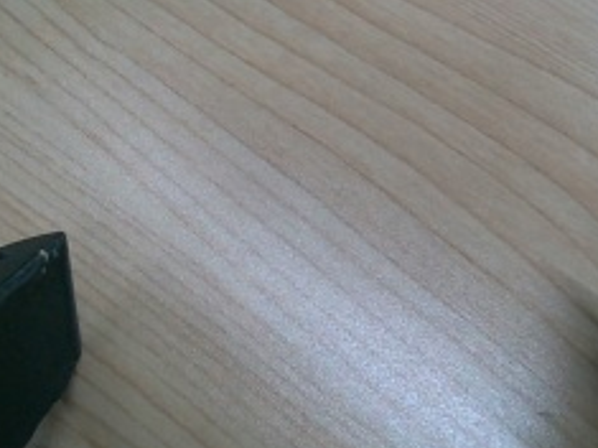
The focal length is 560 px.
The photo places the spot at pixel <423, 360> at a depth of 0.10m.
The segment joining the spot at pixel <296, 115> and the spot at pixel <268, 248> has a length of 0.03m.
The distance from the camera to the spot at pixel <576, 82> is 0.12m.
